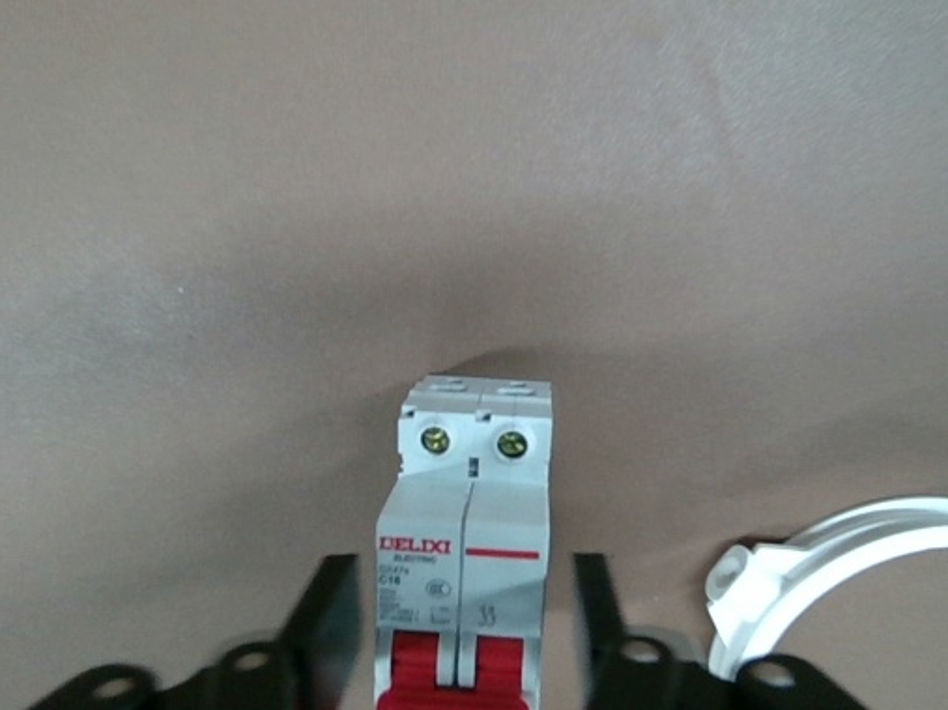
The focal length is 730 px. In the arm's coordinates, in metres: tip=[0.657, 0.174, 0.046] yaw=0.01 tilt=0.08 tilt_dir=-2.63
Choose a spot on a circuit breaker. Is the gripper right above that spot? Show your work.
Circuit breaker: at (462, 555)
Going straight down, the gripper lands at: (463, 589)
Gap right in the picture ≈ 0.001 m
Gap up in the picture ≈ 0.014 m
Picture right, in the arm's axes = (cos(yaw), sin(yaw)) = (cos(0.01), sin(0.01)) = (1.000, 0.010)
Picture up, in the arm's axes = (-sin(yaw), cos(yaw)) = (-0.010, 1.000)
Move = gap right × picture right + gap up × picture up = 0.001 × (1.000, 0.010) + 0.014 × (-0.010, 1.000) = (0.001, 0.014) m
Goal = tip + move = (0.657, 0.174) + (0.001, 0.014) = (0.658, 0.188) m
Length of the move = √(0.001² + 0.014²) = 0.014 m
Lined up (within 0.02 m)? 0.014 < 0.02, so yes
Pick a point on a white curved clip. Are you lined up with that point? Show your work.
White curved clip: at (861, 552)
Going straight down, the gripper lands at: (463, 589)
Gap right in the picture ≈ 0.102 m
Gap up in the picture ≈ -0.007 m (measured parallel to the ground, though from here the point appears above the landing spot)
Picture right, in the arm's axes = (cos(yaw), sin(yaw)) = (cos(0.01), sin(0.01)) = (1.000, 0.010)
Picture up, in the arm's axes = (-sin(yaw), cos(yaw)) = (-0.010, 1.000)
Move = gap right × picture right + gap up × picture up = 0.102 × (1.000, 0.010) + (-0.007) × (-0.010, 1.000) = (0.102, -0.006) m
Goal = tip + move = (0.657, 0.174) + (0.102, -0.006) = (0.759, 0.168) m
Length of the move = √(0.102² + (-0.006)²) = 0.102 m
Lined up (within 0.02 m)? 0.102 ≥ 0.02, so no
